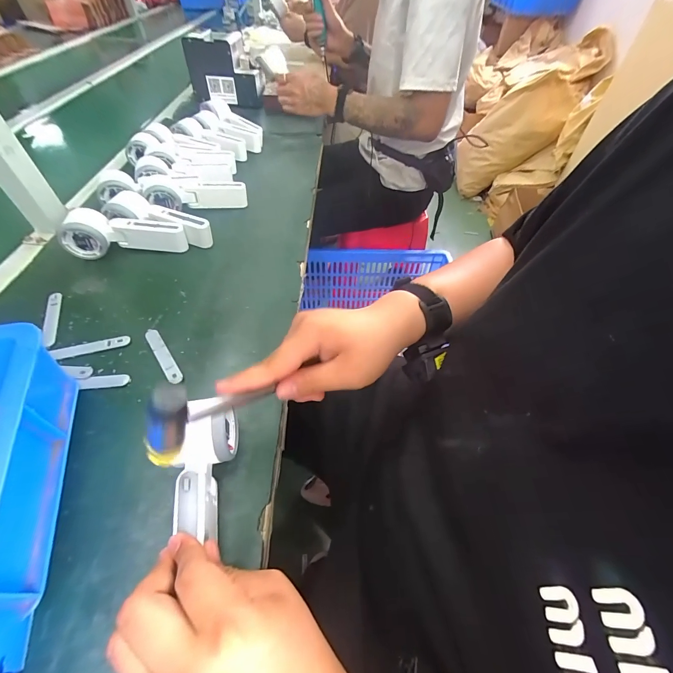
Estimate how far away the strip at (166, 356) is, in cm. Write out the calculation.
Endpoints: (148, 329), (178, 383)
True size ~ 7.4 cm
Apparent size = sqrt((178 - 148)**2 + (383 - 329)**2) = 62 px
Focal length ~ 320 px
Depth = focal length * true size / apparent size = 320 * 7.4 / 62 = 38.2 cm
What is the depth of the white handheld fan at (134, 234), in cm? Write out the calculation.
Endpoints: (57, 234), (185, 234)
True size ~ 19.4 cm
Apparent size = 185 - 57 = 128 px
Depth = focal length * true size / apparent size = 320 * 19.4 / 128 = 48.5 cm
